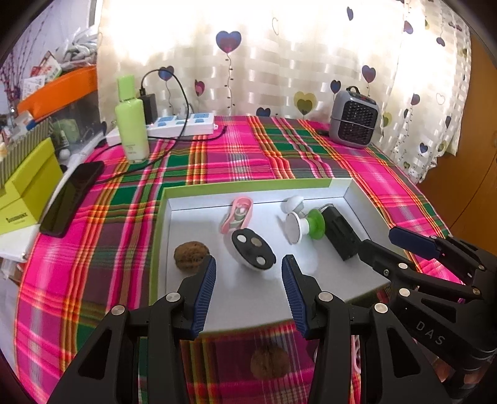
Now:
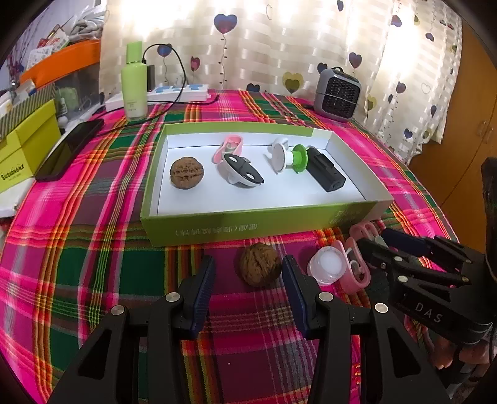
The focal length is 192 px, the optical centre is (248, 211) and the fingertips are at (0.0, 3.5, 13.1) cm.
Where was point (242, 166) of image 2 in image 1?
[251, 248]
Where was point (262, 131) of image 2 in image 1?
[274, 188]
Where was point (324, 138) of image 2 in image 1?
[343, 187]
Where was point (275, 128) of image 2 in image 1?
[288, 184]
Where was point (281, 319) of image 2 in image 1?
[285, 400]
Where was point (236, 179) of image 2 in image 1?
[246, 264]
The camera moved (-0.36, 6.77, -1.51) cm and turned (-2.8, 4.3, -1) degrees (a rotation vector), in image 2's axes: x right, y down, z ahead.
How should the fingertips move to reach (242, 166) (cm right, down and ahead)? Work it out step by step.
In image 1: (251, 248)
Lens distortion: small
Corrected for the turn = (251, 248) rotated by (2.8, -4.3, 1) degrees = (236, 238)
Parallax in y = 238 - 166 = 72 px
Pixels from centre = 238 - 211 = 27 px
Depth = (focal length * move down - pixels from centre * move ahead) / parallax = (192 * 6.77 - 27 * (-1.51)) / 72 = (1299.84 - (-40.77)) / 72 = 1340.61 / 72 = 18.6 cm
Right of the camera = (x - centre x) * depth / focal length = (242 - 248) * 18.6 / 192 = -0.6 cm
Down from the camera = (y - centre y) * depth / focal length = (166 - 211) * 18.6 / 192 = -4.4 cm
From the fingertips = (right, down, depth) - fingertips = (-0.6, -4.4, 18.6) - (0.0, 3.5, 13.1) = (-0.6, -7.9, 5.5) cm
Would closing now pinch that exact spot? no
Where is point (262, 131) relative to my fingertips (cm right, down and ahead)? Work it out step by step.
In image 1: (274, 188)
Lens distortion: too large to triangulate
Depth by eye ≈ 23.4 cm
Right of the camera ≈ 1.9 cm
Down from the camera ≈ -10.4 cm
From the fingertips = (right, down, depth) - fingertips = (1.9, -10.4, 23.4) - (0.0, 3.5, 13.1) = (1.9, -13.9, 10.3) cm
Would closing now pinch that exact spot? no
